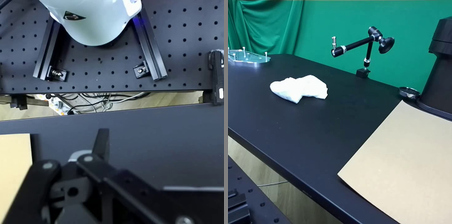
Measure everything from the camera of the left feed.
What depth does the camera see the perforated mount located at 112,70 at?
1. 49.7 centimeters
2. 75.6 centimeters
1
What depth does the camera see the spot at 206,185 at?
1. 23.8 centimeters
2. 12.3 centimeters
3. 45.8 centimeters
3
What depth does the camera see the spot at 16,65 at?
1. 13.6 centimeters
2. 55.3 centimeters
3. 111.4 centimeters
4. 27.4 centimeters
2
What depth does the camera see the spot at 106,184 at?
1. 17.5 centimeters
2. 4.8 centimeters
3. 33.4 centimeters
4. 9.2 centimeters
4
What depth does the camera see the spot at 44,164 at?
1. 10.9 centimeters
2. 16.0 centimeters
1
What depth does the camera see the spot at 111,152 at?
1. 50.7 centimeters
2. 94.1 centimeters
1
